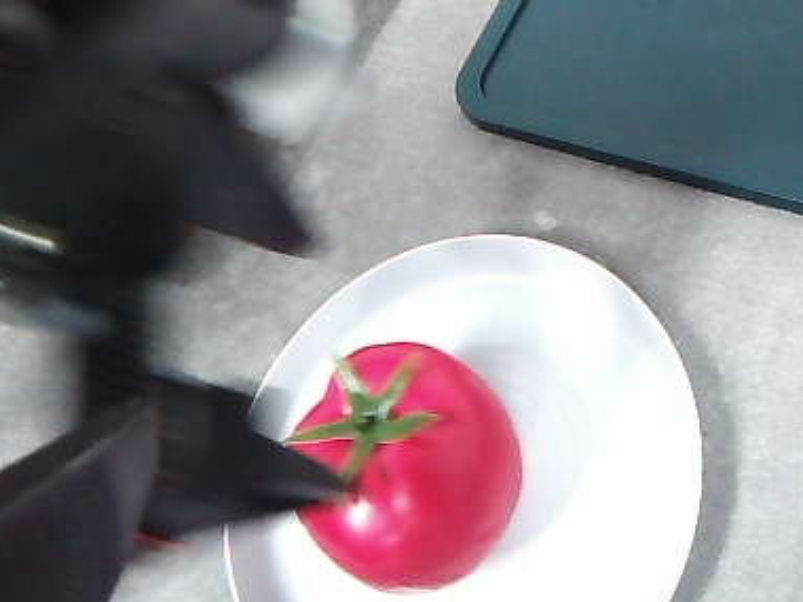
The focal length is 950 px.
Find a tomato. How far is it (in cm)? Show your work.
Pixel: (411, 425)
Edge pixels: (343, 565), (472, 371)
Apparent span = sqrt((472 - 343)^2 + (565 - 371)^2) = 233 px
True span ≈ 7.3 cm
Depth = focal length * true span / apparent span = 950 * 7.3 / 233 = 29.8 cm
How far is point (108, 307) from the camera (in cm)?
20.7
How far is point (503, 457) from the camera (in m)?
0.314
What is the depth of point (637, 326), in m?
0.351
